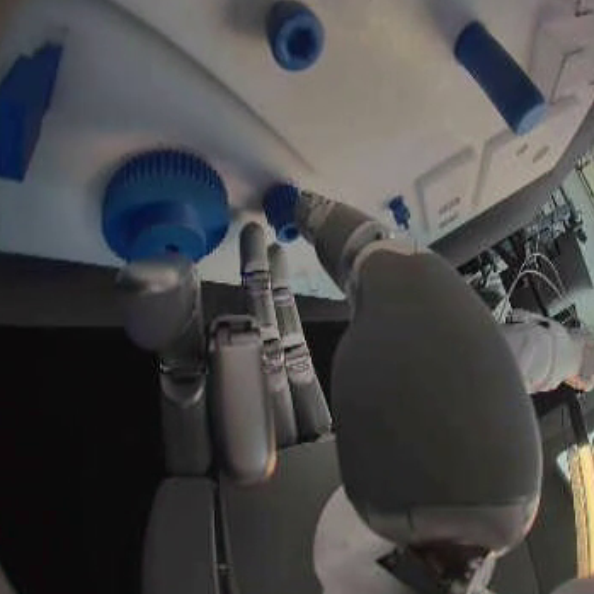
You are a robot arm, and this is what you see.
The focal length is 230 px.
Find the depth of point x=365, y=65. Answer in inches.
Estimated at 2.5 inches.
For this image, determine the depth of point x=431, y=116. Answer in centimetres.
Its depth is about 9.2 centimetres.
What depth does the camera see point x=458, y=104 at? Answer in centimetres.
Approximately 8.7 centimetres.
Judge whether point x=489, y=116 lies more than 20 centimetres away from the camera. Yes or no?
no
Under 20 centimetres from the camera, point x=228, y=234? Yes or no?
yes
